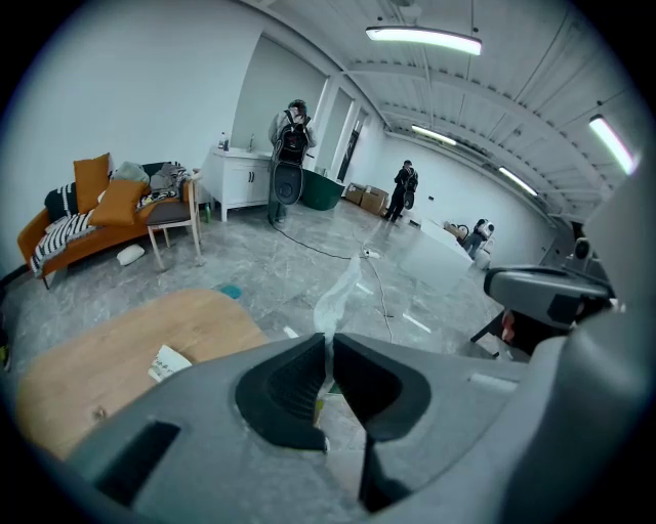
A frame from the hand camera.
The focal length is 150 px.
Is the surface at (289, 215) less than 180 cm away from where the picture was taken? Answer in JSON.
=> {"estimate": false}
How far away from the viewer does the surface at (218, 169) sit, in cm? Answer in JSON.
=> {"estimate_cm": 135.4}
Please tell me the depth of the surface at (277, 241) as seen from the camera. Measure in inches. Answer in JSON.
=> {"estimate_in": 63.5}
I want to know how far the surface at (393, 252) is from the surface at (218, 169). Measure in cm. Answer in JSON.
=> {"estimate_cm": 254.5}
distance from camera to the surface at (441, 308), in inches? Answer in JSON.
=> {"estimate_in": 57.1}
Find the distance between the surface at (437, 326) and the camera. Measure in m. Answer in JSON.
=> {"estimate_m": 1.201}
